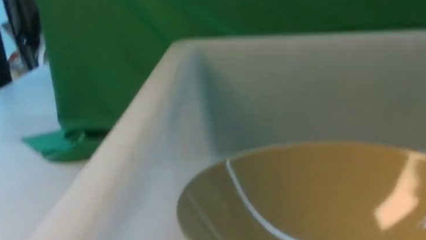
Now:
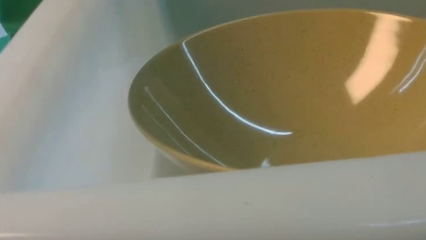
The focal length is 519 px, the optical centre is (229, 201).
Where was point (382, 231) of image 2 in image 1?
out of view
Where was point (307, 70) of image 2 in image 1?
[338, 195]
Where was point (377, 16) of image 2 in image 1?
[408, 156]
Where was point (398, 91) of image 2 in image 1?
[424, 225]
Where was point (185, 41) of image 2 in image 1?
[229, 160]
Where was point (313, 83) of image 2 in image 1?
[344, 207]
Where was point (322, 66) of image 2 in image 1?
[353, 192]
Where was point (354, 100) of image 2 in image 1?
[382, 227]
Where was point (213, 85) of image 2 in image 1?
[252, 200]
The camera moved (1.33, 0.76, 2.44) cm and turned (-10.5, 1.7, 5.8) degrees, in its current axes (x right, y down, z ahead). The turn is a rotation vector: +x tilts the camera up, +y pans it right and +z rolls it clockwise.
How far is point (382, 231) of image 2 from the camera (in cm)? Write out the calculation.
Match in image 1: out of view, so can't triangulate
Estimated depth ≈ 12.0 cm
